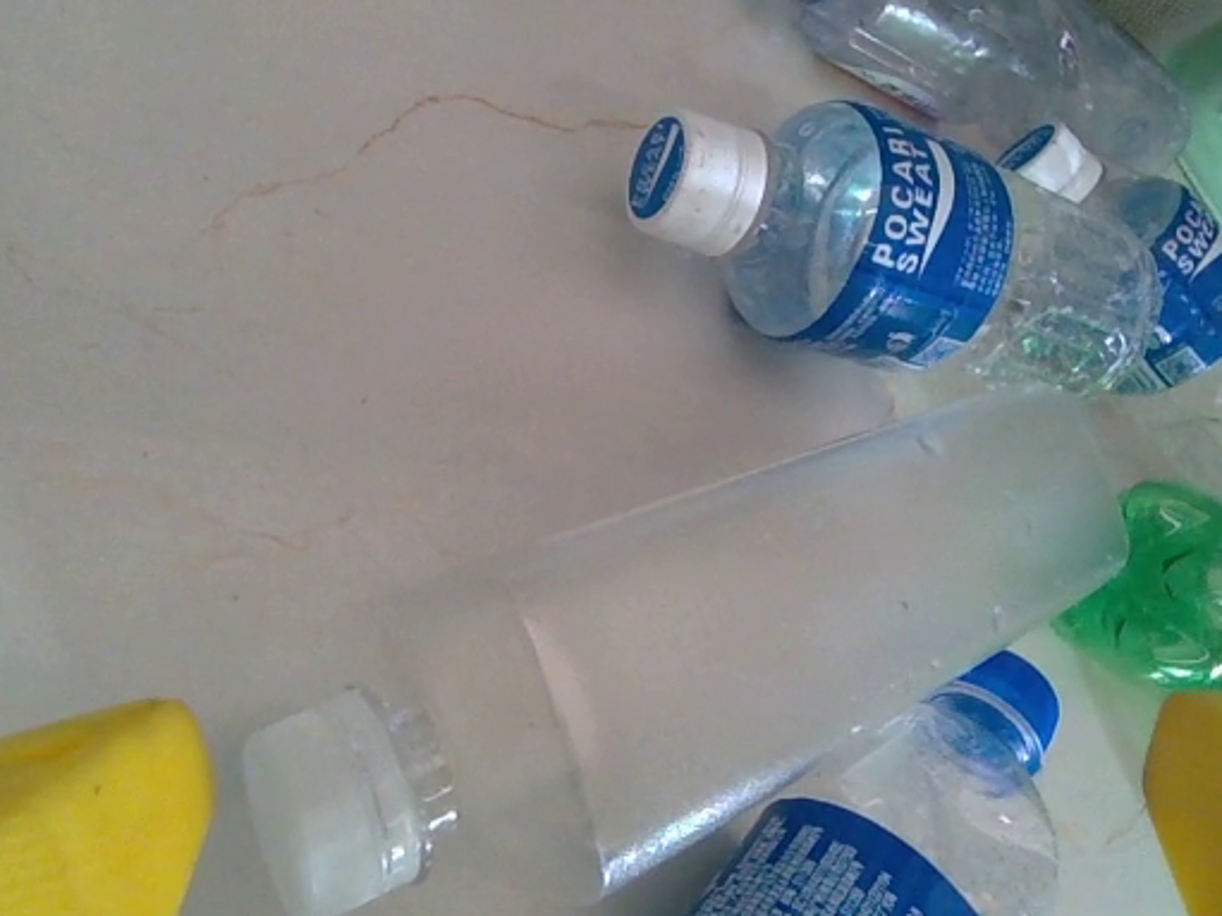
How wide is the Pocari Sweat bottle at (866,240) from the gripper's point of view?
5.7 centimeters.
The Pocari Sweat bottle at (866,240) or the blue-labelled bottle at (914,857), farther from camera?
The Pocari Sweat bottle.
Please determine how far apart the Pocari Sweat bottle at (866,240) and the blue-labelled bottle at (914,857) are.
12.8 centimeters.
